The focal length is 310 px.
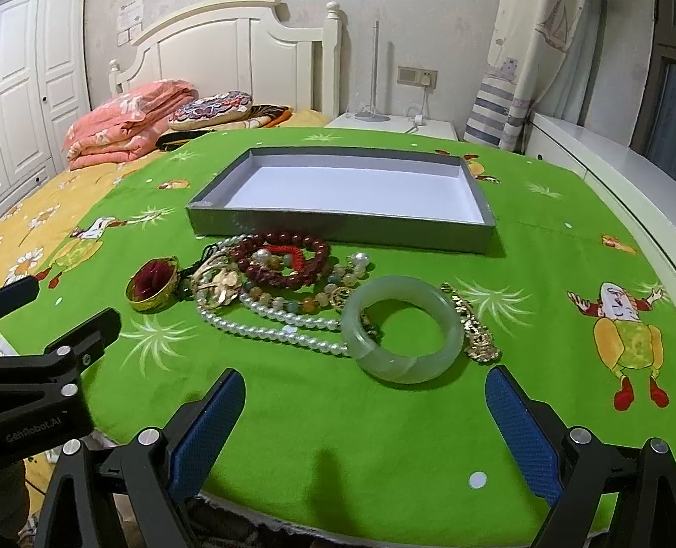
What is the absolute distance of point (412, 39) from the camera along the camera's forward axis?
3.503 feet

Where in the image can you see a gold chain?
(474, 330)

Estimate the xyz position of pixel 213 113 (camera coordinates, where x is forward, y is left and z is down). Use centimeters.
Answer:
(104.3, 49.8, -63.0)

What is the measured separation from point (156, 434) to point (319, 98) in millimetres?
1553

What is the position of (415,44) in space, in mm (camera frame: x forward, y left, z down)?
(1079, -313, -1029)

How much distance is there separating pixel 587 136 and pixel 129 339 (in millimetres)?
957

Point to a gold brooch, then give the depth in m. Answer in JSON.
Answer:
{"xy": [217, 285], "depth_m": 0.233}

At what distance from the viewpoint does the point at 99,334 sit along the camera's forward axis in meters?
0.119

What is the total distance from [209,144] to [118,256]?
0.354 meters

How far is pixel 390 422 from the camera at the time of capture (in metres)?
0.159

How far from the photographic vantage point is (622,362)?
0.164 m

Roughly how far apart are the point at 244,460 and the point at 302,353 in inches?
3.09

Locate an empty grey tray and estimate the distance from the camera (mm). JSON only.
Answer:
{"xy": [344, 229], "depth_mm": 271}

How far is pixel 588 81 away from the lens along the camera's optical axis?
589 millimetres

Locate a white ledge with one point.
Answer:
[669,217]

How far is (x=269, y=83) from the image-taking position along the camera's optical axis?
1317 millimetres

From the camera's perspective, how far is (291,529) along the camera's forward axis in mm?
119

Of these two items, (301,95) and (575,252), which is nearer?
(575,252)

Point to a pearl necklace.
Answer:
(277, 336)

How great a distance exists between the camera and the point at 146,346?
0.656ft

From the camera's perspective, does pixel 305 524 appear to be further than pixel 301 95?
No

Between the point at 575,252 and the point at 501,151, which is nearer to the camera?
the point at 575,252

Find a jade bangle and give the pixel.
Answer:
(402, 327)
